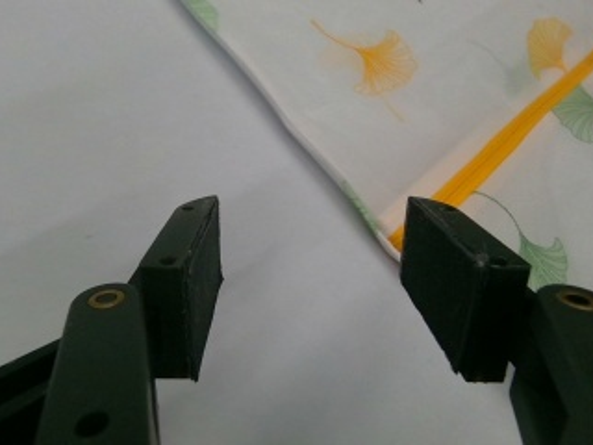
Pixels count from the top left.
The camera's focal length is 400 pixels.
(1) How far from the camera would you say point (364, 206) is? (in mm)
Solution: 178 millimetres.
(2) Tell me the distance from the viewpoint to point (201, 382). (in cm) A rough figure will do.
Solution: 13 centimetres.
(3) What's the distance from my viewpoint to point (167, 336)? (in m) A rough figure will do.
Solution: 0.08 metres.
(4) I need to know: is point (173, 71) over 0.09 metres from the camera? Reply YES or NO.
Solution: YES.
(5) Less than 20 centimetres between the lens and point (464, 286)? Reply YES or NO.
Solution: YES.
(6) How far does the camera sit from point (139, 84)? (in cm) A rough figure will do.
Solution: 17 centimetres.
